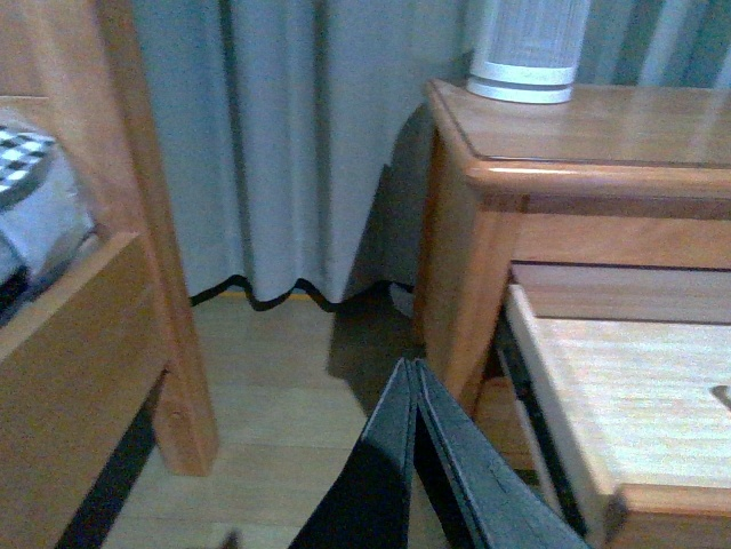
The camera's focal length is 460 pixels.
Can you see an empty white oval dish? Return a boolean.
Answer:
false
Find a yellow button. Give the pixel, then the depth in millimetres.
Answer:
I can't tell, because I don't see any yellow button.
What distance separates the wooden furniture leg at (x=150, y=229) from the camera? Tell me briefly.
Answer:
About 455 mm.
